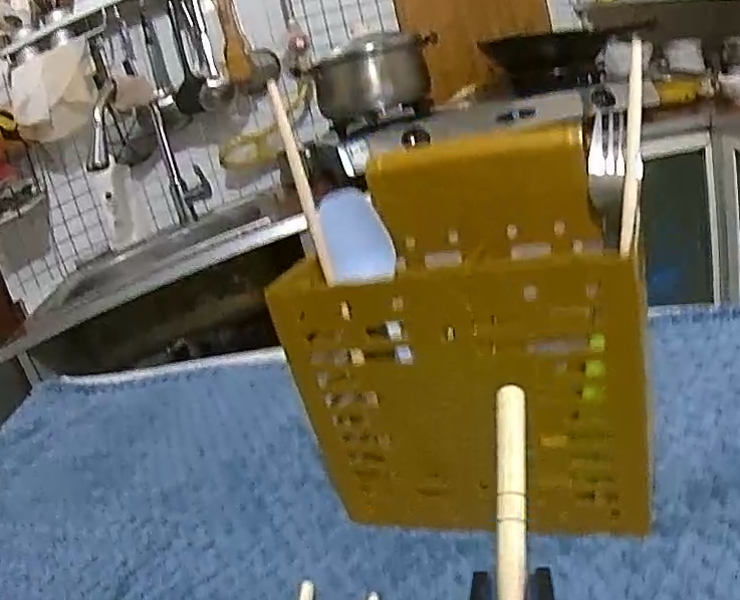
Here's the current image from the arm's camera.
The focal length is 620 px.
**Distance between pixel (458, 98) and pixel (551, 465) please
Give it in inches. Just the number.**
58

**Distance between pixel (666, 322) and pixel (630, 554) please
Give it in inches. Just the number.**
9

**Distance between pixel (222, 425) and pixel (152, 72) please
Give it in inches. Just the number.**
50

**how far away is pixel (666, 322) from the camera in this shot
Give it in inches. Just the number.**
16

